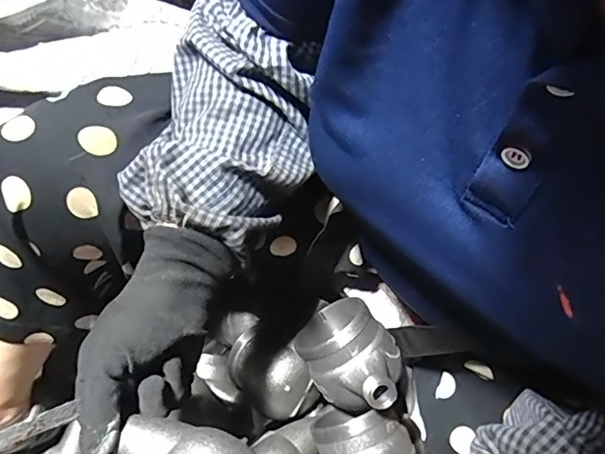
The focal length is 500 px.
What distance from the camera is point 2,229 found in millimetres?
389

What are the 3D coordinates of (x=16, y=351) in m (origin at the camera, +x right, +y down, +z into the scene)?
(-0.283, 0.123, 0.492)

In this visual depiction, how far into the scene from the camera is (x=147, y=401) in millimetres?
329

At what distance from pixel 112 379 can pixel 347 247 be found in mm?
226

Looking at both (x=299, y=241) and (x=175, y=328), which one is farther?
(x=299, y=241)

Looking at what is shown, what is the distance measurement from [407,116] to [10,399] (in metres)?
0.53

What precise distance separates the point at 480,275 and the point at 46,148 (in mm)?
312

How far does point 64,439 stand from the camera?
62.5 centimetres

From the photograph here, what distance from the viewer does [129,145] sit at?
374 mm

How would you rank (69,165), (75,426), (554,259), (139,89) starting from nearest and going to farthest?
(554,259)
(69,165)
(139,89)
(75,426)

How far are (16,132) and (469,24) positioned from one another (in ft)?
1.07

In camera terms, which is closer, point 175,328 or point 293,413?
point 175,328

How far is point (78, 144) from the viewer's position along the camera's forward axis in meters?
0.37

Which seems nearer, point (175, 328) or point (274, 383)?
point (175, 328)

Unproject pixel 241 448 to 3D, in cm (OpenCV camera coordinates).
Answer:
(-3.6, 13.2, 29.7)

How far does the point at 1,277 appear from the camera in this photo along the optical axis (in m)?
0.43

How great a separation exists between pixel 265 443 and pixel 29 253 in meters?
0.27

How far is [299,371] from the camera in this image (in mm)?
486

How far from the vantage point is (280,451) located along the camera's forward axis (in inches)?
17.66

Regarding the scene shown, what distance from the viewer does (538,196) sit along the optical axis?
0.21m

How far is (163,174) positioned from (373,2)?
7.05 inches

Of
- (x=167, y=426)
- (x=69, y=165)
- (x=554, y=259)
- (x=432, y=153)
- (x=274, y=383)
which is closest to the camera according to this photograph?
(x=554, y=259)

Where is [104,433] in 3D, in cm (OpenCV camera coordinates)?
(-12.1, 12.6, 30.3)
